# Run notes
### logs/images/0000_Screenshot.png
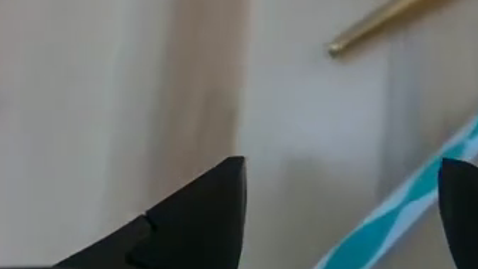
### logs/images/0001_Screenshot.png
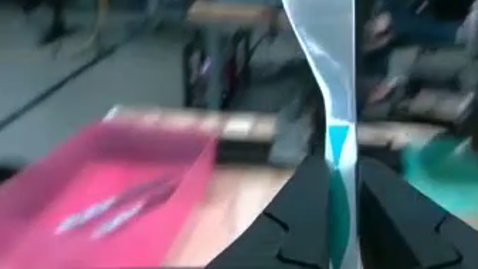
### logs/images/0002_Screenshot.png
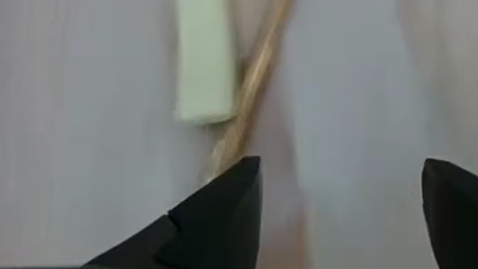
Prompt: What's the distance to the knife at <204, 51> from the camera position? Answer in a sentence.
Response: It's about 6.7 inches away.

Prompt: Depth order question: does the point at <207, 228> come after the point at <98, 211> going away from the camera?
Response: No

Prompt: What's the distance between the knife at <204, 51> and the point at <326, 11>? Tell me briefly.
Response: Approximately 1.8 inches.

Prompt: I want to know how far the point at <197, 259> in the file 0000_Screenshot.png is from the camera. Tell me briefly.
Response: Looks like 3.0 inches.

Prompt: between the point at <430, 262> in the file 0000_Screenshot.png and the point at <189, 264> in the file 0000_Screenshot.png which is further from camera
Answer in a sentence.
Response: I'd go with the point at <430, 262> in the file 0000_Screenshot.png.

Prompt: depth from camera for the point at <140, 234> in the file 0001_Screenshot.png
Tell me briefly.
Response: Looks like 18.2 inches.

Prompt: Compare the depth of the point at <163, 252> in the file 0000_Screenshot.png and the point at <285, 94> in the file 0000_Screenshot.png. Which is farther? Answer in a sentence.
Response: I think the point at <285, 94> in the file 0000_Screenshot.png.

